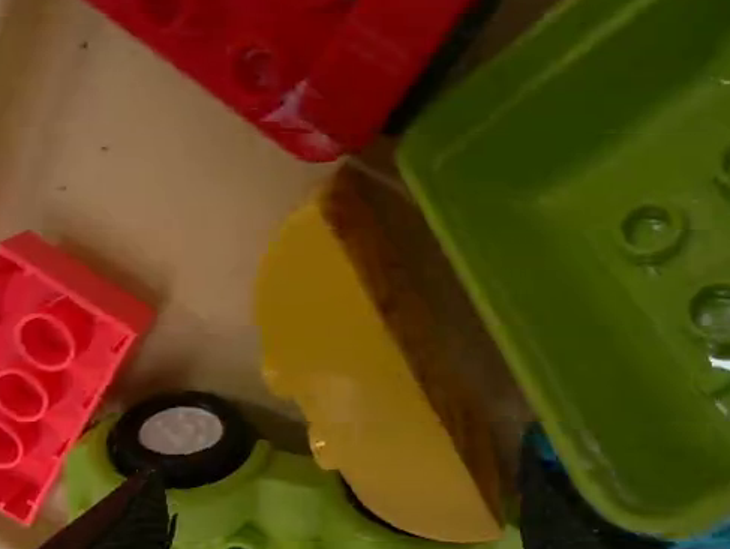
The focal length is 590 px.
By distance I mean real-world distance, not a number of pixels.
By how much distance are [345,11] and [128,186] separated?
0.06m

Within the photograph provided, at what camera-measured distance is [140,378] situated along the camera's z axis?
0.13 metres

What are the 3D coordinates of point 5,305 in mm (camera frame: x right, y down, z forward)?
(-76, 6, 119)

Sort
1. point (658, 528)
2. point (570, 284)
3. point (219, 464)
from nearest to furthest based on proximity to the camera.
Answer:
point (658, 528), point (570, 284), point (219, 464)

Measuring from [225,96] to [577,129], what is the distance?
55mm

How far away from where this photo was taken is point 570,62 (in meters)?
0.09

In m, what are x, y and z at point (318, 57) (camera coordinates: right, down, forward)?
(-0.007, -0.032, 0.086)

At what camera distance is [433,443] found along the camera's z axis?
9.5 centimetres

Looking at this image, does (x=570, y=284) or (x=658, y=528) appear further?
(x=570, y=284)

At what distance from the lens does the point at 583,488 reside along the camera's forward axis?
65 mm

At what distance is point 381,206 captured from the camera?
0.11 m

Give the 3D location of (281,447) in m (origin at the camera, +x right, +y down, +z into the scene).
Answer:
(-0.020, 0.041, 0.136)

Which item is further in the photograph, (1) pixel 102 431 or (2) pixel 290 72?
(1) pixel 102 431

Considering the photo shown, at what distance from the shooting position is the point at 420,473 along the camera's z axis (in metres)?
0.10

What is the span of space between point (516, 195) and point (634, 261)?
0.067 ft

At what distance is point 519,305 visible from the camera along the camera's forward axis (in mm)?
78

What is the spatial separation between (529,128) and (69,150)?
0.291ft

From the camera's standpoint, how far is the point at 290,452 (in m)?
0.14

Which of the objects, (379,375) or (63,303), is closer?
(379,375)

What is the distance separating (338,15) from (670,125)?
0.174 ft

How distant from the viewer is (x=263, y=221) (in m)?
0.12

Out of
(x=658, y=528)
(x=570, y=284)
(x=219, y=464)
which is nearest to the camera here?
(x=658, y=528)

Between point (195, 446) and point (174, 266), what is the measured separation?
0.123 feet
